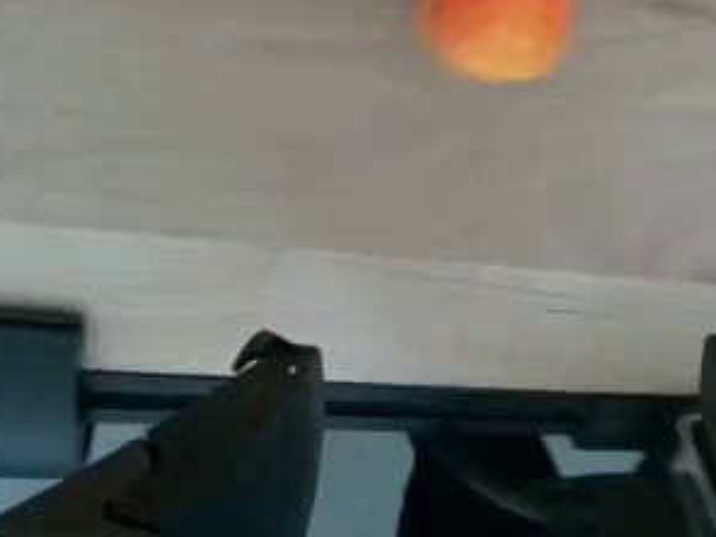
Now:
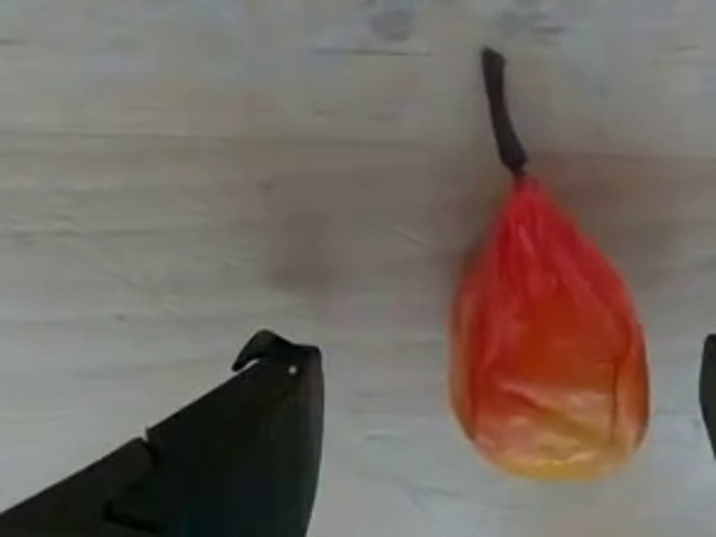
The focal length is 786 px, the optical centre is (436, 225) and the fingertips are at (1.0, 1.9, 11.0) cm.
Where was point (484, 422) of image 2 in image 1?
[444, 16]
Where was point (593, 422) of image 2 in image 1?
[529, 21]
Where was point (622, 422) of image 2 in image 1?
[548, 19]
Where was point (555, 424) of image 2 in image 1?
[499, 17]
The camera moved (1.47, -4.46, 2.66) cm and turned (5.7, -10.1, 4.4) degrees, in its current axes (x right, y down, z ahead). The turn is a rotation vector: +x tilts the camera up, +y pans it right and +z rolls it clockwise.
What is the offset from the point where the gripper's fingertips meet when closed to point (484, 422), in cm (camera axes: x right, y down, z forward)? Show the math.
Match in image 1: (444, 16)
Lens distortion: small
Corrected for the turn = (444, 16) rotated by (-5.7, 10.1, -4.4) degrees = (569, 90)
Disparity in y = 90 - 422 = -332 px
Pixels from centre = 90 - 225 = -135 px
Depth = (focal length * move down - pixels from centre * move ahead) / disparity = (786 * (-4.46) - (-135) * 2.66) / (-332) = (-3505.56 - (-359.1)) / (-332) = -3146.46 / (-332) = 9.5 cm
Right of the camera = (x - centre x) * depth / focal length = (484 - 436) * 9.5 / 786 = 0.6 cm
Down from the camera = (y - centre y) * depth / focal length = (422 - 225) * 9.5 / 786 = 2.4 cm
From the fingertips = (right, down, depth) - fingertips = (0.6, 2.4, 9.5) - (1.0, 1.9, 11.0) = (-0.4, 0.5, -1.5) cm
If I closed now, would that point be between the fingertips? yes
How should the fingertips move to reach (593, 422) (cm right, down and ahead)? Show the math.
Match in image 1: (529, 21)
Lens distortion: small
Corrected for the turn = (529, 21) rotated by (-5.7, 10.1, -4.4) degrees = (657, 85)
Disparity in y = 85 - 422 = -337 px
Pixels from centre = 85 - 225 = -140 px
Depth = (focal length * move down - pixels from centre * move ahead) / disparity = (786 * (-4.46) - (-140) * 2.66) / (-337) = (-3505.56 - (-372.4)) / (-337) = -3133.16 / (-337) = 9.3 cm
Right of the camera = (x - centre x) * depth / focal length = (593 - 436) * 9.3 / 786 = 1.9 cm
Down from the camera = (y - centre y) * depth / focal length = (422 - 225) * 9.3 / 786 = 2.3 cm
From the fingertips = (right, down, depth) - fingertips = (1.9, 2.3, 9.3) - (1.0, 1.9, 11.0) = (0.9, 0.4, -1.7) cm
If I closed now, would that point be between the fingertips? yes
